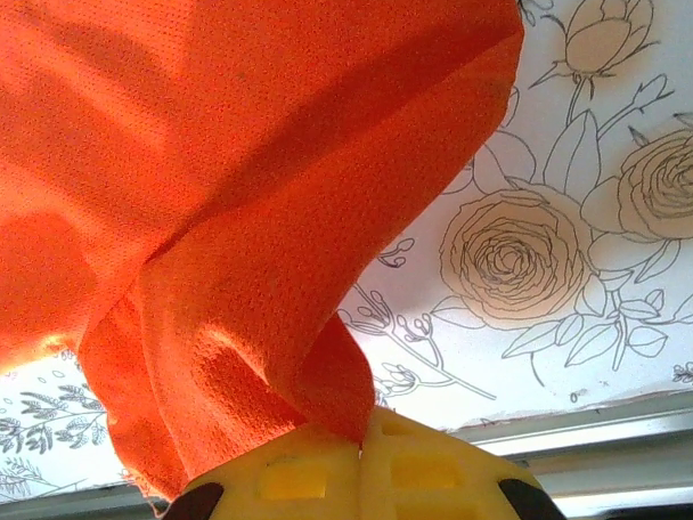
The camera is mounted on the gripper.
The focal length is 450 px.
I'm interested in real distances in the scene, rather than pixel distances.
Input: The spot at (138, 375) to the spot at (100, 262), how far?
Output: About 4.3 centimetres.
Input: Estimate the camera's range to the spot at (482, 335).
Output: About 13.1 centimetres.
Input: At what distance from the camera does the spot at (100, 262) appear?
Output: About 15.3 centimetres.
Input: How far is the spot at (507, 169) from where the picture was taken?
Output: About 11.2 centimetres.
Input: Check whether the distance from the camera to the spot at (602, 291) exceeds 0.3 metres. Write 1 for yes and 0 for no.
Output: 0
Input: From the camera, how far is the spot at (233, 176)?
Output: About 12.9 centimetres.
